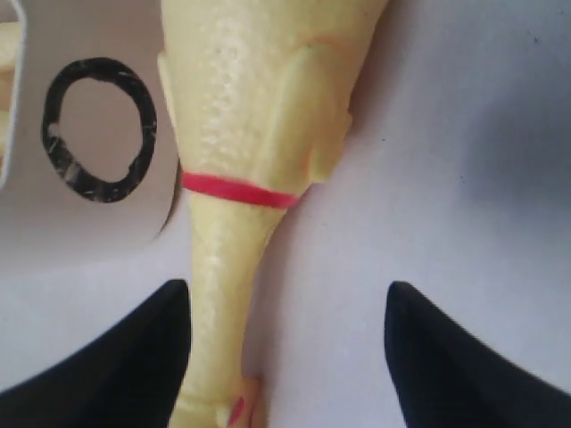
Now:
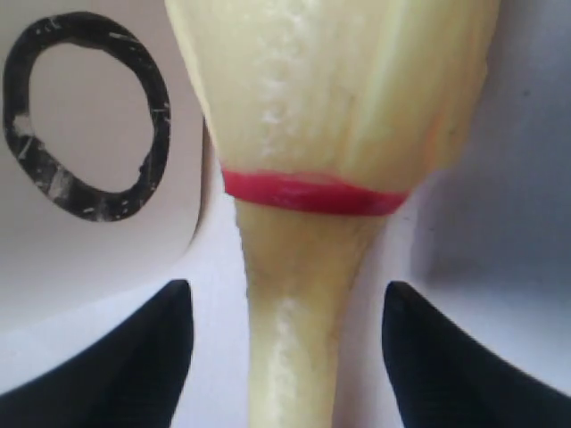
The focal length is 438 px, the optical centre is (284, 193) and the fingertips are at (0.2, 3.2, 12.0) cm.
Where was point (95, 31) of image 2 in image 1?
[109, 70]
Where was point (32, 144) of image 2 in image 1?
[58, 143]
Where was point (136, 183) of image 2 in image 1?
[126, 177]
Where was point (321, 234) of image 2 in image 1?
[237, 216]
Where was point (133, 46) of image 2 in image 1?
[134, 81]
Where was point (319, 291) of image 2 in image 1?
[234, 254]
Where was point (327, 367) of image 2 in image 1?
[239, 309]
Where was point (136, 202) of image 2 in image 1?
[124, 191]
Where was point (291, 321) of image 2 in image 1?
[215, 273]
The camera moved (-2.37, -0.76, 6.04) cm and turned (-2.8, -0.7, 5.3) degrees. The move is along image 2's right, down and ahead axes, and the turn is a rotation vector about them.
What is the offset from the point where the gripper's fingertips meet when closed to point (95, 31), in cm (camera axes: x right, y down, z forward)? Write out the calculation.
Match in image 1: (109, 70)
Lens distortion: small
With the camera's turn undone = (109, 70) rotated by (2.8, 0.7, -5.3) degrees = (101, 64)
Disparity in y = 64 - 31 = 33 px
Pixels from centre = 64 - 193 = -129 px
Depth = (focal length * move down - pixels from centre * move ahead) / disparity = (438 * (-0.76) - (-129) * 6.04) / 33 = (-332.88 - (-779.16)) / 33 = 446.28 / 33 = 13.5 cm
Right of the camera = (x - centre x) * depth / focal length = (95 - 284) * 13.5 / 438 = -5.8 cm
Down from the camera = (y - centre y) * depth / focal length = (31 - 193) * 13.5 / 438 = -5.0 cm
Offset = (right, down, depth) - fingertips = (-5.8, -5.0, 13.5) - (0.2, 3.2, 12.0) = (-6.0, -8.2, 1.5) cm
Would closing now pinch that exact spot? no
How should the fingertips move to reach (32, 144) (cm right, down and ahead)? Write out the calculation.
Match in image 1: (58, 143)
Lens distortion: small
With the camera's turn undone = (58, 143) rotated by (2.8, 0.7, -5.3) degrees = (59, 142)
Disparity in x = 59 - 32 = 27 px
Pixels from centre = 59 - 284 = -225 px
Depth = (focal length * move right - pixels from centre * move ahead) / disparity = (438 * (-2.37) - (-225) * 6.04) / 27 = (-1038.06 - (-1359)) / 27 = 320.94 / 27 = 11.9 cm
Right of the camera = (x - centre x) * depth / focal length = (32 - 284) * 11.9 / 438 = -6.8 cm
Down from the camera = (y - centre y) * depth / focal length = (144 - 193) * 11.9 / 438 = -1.3 cm
Offset = (right, down, depth) - fingertips = (-6.8, -1.3, 11.9) - (0.2, 3.2, 12.0) = (-7.0, -4.5, -0.1) cm
Would closing now pinch that exact spot? no
